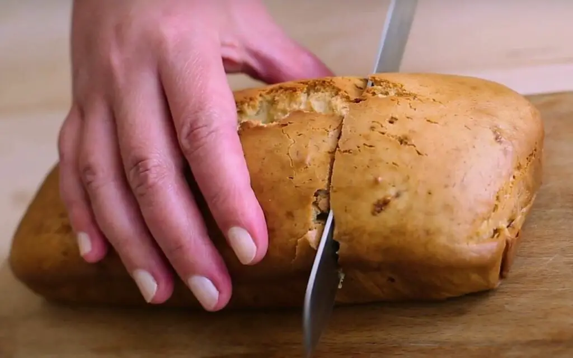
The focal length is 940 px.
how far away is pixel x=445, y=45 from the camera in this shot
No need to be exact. The camera is separated from pixel x=445, y=45 by 54 centimeters.
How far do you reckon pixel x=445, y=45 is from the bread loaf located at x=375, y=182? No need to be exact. The segment joining pixel x=445, y=45 and the bread loaf located at x=375, y=182 has a length of 20 centimeters.
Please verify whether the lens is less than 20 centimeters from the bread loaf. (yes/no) No
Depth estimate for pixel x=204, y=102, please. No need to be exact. Judging by eye, pixel x=204, y=102 is 38 centimeters from the camera.
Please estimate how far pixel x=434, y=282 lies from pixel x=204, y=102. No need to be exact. The vector from pixel x=434, y=282 to pixel x=204, y=102 has a length of 12 centimeters.
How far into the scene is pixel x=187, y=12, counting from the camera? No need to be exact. Looking through the camera, pixel x=187, y=12 is about 42 centimeters away.
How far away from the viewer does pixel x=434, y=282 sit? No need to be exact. The z-distance from the camera to pixel x=434, y=282 is 37 centimeters.
